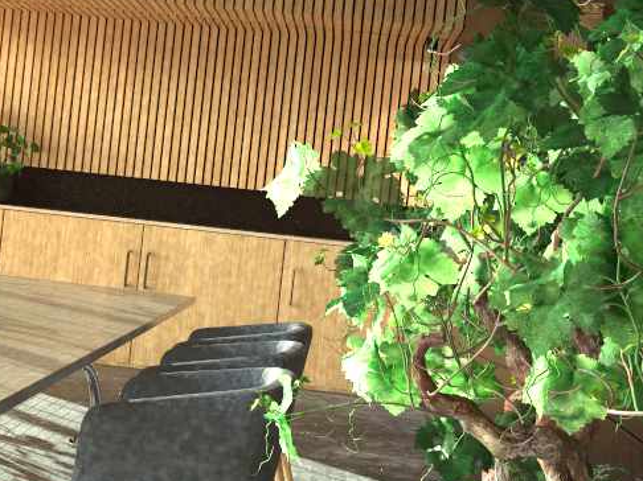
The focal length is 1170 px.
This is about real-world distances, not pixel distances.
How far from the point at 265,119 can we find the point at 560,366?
9.20 m

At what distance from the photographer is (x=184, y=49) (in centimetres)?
1054

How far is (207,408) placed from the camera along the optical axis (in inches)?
139

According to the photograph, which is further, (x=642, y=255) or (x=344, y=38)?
(x=344, y=38)

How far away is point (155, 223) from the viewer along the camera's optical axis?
9.95 m

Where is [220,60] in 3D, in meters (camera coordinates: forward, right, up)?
(10.53, -0.92, 1.63)

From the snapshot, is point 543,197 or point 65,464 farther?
point 65,464

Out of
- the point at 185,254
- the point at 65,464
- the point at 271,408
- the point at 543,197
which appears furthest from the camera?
the point at 185,254

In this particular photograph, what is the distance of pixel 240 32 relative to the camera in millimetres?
10519

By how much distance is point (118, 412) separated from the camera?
3.52 metres

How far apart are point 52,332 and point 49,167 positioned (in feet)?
21.3

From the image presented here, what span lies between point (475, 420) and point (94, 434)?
1.91m

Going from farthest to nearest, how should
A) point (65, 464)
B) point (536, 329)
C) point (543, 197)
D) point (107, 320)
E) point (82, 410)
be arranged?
1. point (82, 410)
2. point (65, 464)
3. point (107, 320)
4. point (543, 197)
5. point (536, 329)

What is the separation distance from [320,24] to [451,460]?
774 cm

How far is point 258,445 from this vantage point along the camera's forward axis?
3.57 metres

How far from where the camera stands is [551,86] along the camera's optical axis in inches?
46.3

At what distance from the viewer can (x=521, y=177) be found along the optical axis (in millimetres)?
1451

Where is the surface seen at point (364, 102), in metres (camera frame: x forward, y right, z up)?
(10.51, 0.38, 1.24)

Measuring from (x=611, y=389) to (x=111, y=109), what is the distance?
9.58 m

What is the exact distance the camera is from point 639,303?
118 centimetres

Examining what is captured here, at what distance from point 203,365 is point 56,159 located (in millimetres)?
6579

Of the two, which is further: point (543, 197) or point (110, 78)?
point (110, 78)

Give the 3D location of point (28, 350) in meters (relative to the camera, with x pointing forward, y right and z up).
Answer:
(3.77, -0.95, -0.36)
